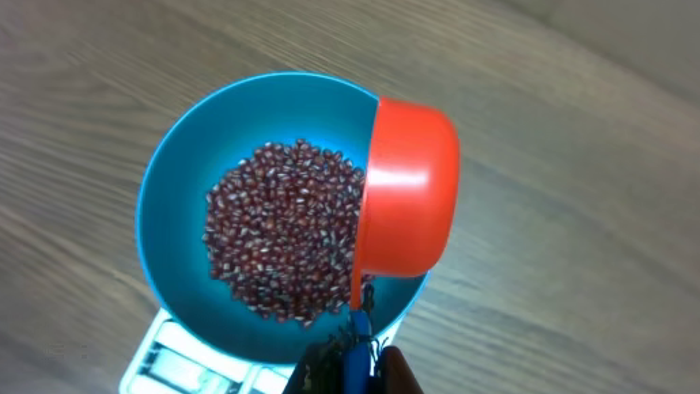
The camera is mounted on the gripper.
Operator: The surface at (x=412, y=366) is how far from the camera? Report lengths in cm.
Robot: I'd say 32.2cm.
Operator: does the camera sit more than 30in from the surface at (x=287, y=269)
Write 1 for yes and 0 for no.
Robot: 0
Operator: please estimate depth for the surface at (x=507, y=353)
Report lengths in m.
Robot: Around 0.326m.
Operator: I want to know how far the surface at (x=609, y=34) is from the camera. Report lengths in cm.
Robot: That's 40.2cm.
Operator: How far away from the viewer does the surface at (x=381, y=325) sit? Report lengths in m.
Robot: Around 0.240m.
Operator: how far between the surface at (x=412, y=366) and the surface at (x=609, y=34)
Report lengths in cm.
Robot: Around 34.8cm.
